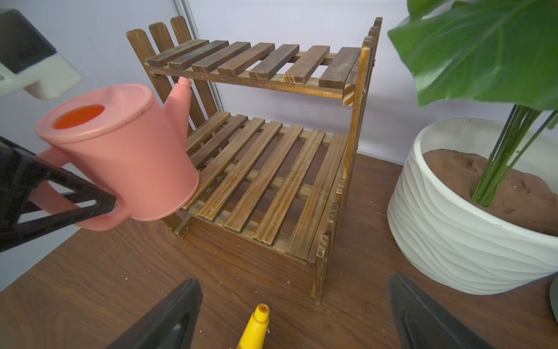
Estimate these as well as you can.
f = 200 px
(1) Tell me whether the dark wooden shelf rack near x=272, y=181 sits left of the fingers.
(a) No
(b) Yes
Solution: (b) Yes
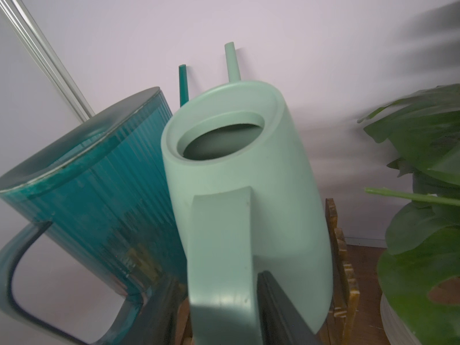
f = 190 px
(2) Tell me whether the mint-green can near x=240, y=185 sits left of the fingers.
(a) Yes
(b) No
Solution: (b) No
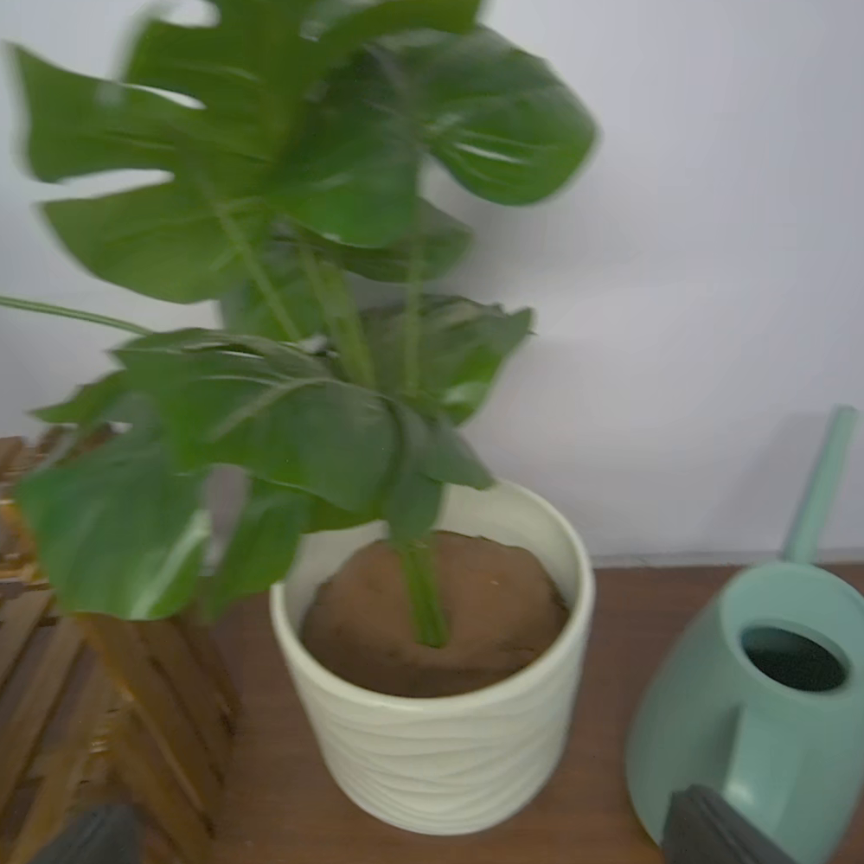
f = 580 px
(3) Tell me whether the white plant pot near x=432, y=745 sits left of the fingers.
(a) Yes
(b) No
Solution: (b) No
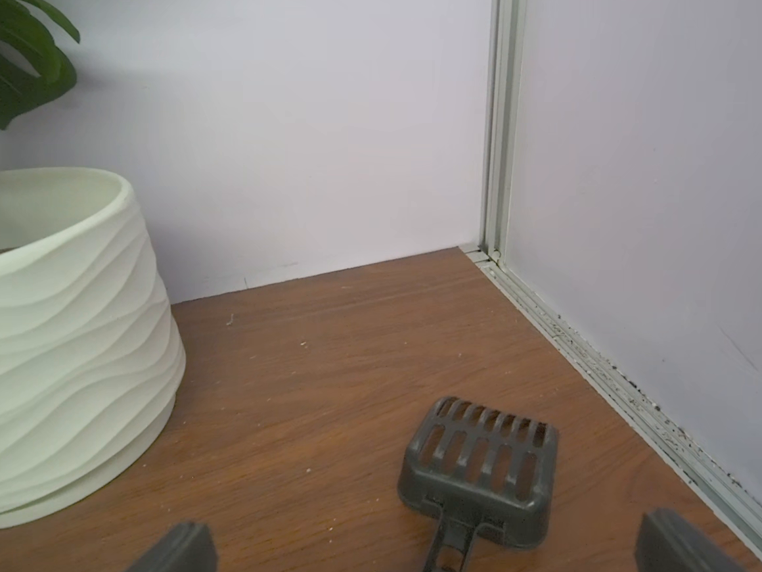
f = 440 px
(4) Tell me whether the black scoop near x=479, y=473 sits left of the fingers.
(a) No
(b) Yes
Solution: (a) No
